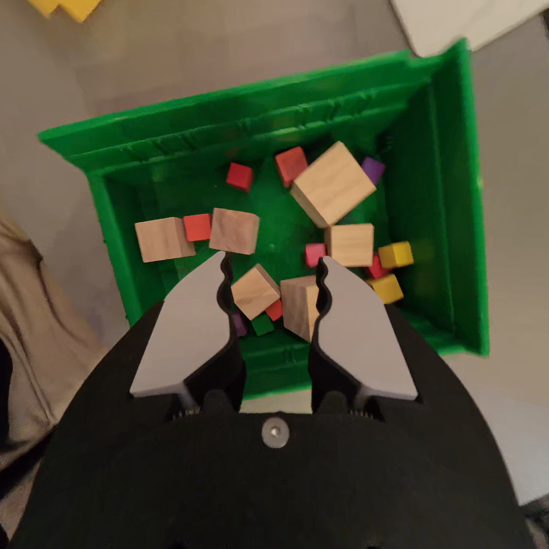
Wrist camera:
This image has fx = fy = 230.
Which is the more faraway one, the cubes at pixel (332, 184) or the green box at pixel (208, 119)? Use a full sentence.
In this photo, of the cubes at pixel (332, 184) and the green box at pixel (208, 119), the more distant one is the cubes.
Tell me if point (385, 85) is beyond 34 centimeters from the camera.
nope
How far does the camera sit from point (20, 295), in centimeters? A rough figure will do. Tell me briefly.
The camera sees point (20, 295) at a depth of 29 centimeters.
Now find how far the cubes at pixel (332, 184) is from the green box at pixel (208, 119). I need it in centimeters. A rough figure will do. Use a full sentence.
As the crow flies, the green box at pixel (208, 119) to the cubes at pixel (332, 184) is 11 centimeters.
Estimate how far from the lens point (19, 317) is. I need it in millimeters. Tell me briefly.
The distance between the lens and point (19, 317) is 292 millimeters.
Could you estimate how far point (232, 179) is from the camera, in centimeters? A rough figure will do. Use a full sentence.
From where the picture was taken, point (232, 179) is about 23 centimeters away.
